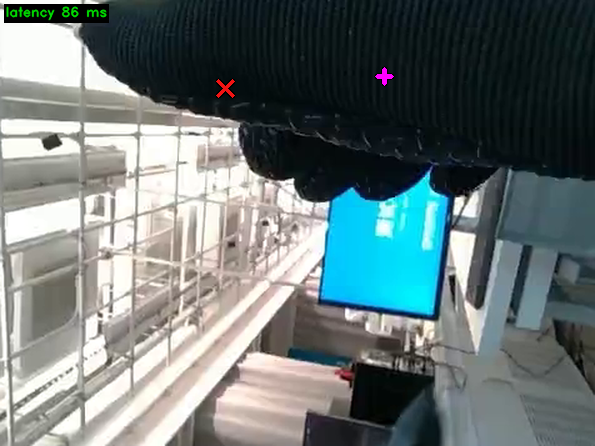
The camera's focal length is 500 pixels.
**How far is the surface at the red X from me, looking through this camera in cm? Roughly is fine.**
The surface at the red X sits about 7 cm away.

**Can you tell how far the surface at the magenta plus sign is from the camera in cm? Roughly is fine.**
6 cm, roughly.

